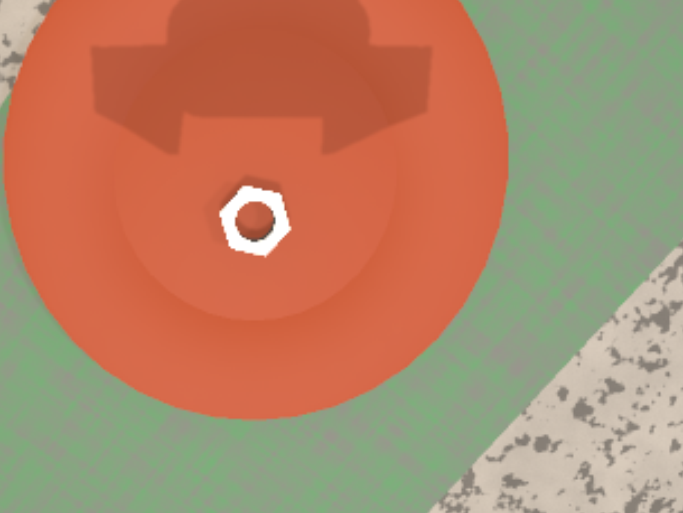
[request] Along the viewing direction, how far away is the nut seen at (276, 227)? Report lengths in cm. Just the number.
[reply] 36.0
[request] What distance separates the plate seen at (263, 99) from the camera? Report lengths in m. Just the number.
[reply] 0.369
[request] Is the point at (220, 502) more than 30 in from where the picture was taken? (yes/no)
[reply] no
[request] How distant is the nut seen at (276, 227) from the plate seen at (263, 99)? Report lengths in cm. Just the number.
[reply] 6.6
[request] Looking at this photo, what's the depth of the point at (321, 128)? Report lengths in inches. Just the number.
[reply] 14.8
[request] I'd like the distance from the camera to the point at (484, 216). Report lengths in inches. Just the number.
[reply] 15.2
